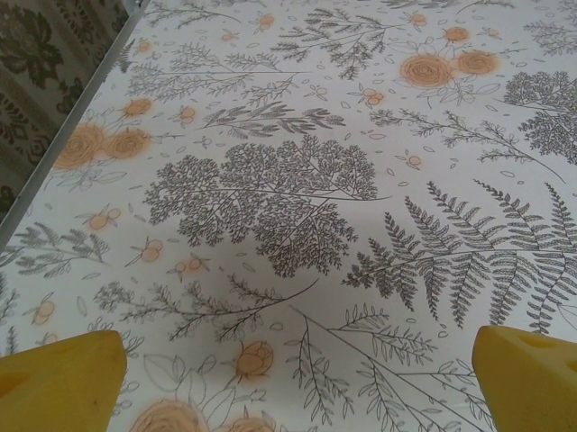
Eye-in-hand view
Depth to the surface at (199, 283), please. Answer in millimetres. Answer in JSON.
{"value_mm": 207}
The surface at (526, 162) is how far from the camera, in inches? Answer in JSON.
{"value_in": 9.1}
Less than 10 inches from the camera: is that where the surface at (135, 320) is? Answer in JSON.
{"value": true}
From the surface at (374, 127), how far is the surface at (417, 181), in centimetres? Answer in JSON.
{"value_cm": 5.4}
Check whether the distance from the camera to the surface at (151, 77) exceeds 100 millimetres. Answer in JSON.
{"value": true}
